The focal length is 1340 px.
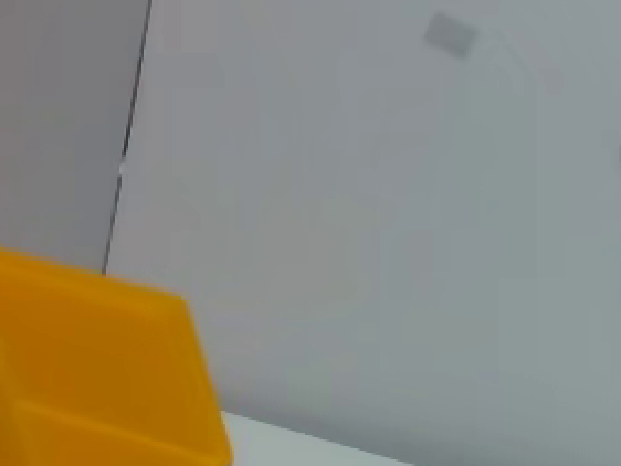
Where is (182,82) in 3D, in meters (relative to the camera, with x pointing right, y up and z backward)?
(-0.081, 0.095, -0.872)

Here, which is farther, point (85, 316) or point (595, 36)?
point (595, 36)

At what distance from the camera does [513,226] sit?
816 mm

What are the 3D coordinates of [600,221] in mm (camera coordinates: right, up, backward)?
(173, 7, -802)

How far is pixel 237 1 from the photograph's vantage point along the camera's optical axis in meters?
0.858

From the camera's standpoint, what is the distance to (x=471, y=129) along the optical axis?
82.1 cm

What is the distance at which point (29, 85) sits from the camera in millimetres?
764

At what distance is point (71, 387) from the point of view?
552mm

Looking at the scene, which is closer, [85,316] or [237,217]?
[85,316]

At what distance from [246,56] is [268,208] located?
0.096m

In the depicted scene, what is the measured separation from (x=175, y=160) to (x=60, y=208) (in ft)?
0.284

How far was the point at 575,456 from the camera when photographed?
31.87 inches

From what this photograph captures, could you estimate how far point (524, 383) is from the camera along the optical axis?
81.6 centimetres

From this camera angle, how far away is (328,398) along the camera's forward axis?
850 millimetres

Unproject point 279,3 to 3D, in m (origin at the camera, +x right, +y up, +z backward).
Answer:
(-0.019, 0.142, -0.850)

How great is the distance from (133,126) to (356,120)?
149mm

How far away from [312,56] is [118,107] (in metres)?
0.129

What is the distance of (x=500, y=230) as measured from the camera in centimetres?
81.8

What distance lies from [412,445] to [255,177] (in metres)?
0.197

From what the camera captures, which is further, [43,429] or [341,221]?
[341,221]

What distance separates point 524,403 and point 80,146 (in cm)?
31.4
